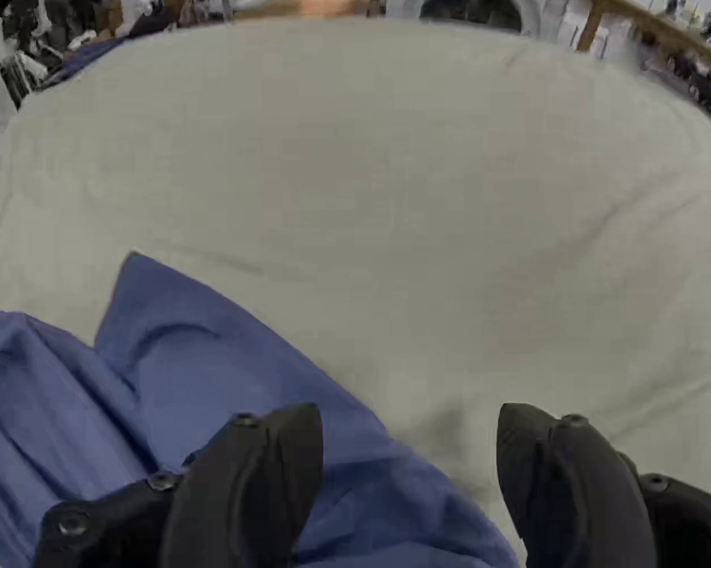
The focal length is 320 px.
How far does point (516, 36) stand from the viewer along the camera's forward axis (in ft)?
1.498

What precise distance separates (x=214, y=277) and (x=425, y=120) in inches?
8.98

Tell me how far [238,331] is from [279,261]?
0.182 ft

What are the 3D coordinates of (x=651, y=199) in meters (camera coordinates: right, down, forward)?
(0.280, -0.079, 0.212)

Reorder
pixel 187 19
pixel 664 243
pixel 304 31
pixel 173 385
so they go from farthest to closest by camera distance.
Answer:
pixel 187 19 > pixel 304 31 > pixel 664 243 > pixel 173 385

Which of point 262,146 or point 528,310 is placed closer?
point 528,310

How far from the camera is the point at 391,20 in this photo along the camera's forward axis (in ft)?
1.630

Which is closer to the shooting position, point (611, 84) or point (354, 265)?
point (354, 265)

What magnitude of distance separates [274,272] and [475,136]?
211mm

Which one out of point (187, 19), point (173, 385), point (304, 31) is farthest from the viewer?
point (187, 19)

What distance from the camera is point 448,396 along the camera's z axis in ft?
0.496

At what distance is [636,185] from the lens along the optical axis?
0.222m

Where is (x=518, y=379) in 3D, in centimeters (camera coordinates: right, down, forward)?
(8.4, 5.2, 15.1)

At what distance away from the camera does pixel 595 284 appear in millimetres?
174

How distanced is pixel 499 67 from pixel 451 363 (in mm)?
418

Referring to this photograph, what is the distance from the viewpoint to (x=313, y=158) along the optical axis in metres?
0.250

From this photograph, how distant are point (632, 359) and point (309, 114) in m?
0.336

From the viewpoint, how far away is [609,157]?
0.800ft

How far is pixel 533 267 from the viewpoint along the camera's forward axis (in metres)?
0.185

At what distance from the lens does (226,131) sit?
11.16 inches

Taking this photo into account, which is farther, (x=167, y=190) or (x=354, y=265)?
(x=167, y=190)

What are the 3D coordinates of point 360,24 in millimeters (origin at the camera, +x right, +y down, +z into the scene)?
(-12, -486, 480)

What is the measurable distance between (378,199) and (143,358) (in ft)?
0.600
